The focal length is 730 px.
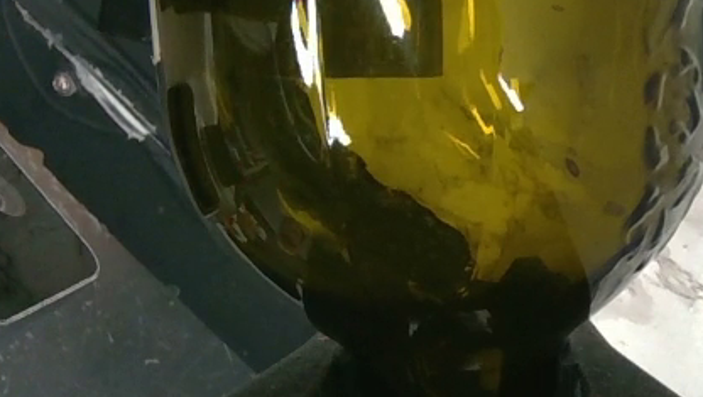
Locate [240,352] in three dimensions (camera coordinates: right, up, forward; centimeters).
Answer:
(-5.7, -8.3, 41.1)

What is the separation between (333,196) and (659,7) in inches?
1.94

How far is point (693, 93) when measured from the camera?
0.316ft

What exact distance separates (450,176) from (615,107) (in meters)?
0.024

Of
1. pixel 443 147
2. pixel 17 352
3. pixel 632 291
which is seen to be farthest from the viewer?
pixel 17 352

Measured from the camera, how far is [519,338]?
10.1cm

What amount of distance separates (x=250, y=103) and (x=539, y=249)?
0.137 ft

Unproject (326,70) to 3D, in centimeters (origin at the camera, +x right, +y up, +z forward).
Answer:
(-0.3, 1.6, 9.2)

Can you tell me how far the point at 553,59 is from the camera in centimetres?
8.9

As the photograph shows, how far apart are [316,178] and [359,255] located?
0.012 m

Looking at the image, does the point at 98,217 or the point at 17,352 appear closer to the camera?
the point at 98,217

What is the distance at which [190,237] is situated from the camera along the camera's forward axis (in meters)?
0.403

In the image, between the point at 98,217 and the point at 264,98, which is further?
the point at 98,217

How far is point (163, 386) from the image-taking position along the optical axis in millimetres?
437

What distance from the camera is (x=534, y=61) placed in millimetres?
88

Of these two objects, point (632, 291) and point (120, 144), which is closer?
point (632, 291)

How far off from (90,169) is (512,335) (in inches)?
13.87

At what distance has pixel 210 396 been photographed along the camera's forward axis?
427 mm

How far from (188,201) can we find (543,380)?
31.1 cm

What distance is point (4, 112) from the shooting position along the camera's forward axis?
425mm

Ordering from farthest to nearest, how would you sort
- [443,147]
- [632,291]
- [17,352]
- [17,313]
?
[17,352] → [632,291] → [17,313] → [443,147]

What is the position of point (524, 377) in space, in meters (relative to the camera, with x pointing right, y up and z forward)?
(0.025, -0.026, 0.105)

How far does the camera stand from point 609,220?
96mm
